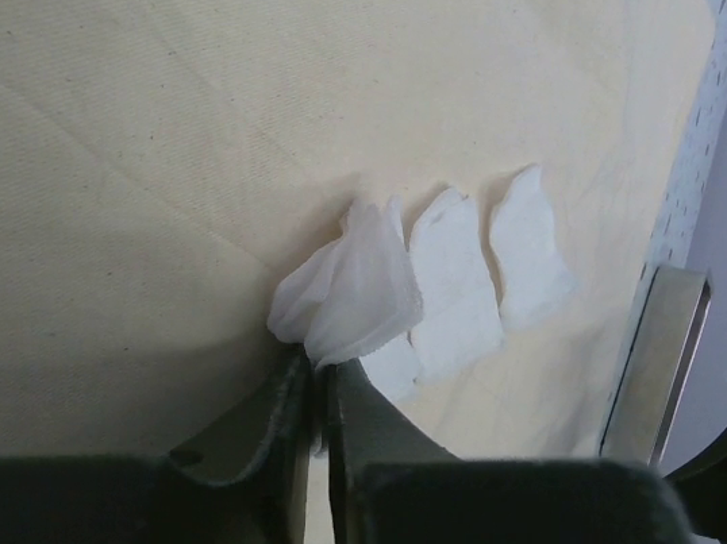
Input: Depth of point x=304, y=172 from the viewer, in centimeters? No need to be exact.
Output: I'd say 13 centimeters.
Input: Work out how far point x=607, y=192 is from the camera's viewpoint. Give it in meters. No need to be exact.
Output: It's about 0.33 meters away.
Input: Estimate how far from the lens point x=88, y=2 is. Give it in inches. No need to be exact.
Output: I'd say 3 inches.
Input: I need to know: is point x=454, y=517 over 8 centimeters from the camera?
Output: no
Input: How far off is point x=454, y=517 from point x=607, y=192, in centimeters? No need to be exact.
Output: approx 34 centimeters
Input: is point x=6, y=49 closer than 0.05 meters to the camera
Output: no
